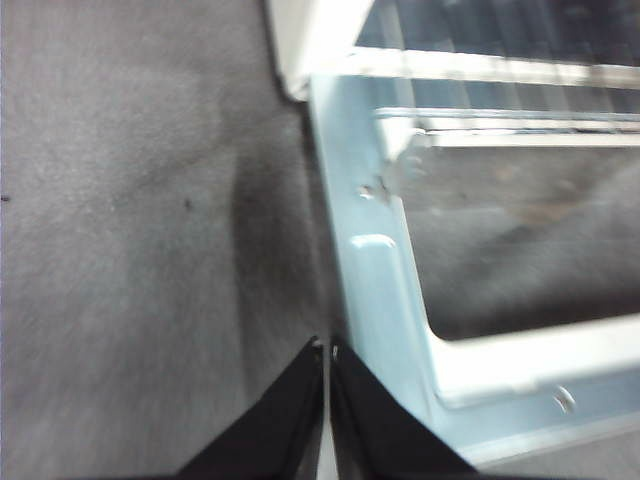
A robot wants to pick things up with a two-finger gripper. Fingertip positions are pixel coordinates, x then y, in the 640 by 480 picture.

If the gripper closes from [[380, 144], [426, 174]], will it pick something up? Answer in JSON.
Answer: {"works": true}

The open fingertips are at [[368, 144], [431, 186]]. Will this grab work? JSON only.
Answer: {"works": true}

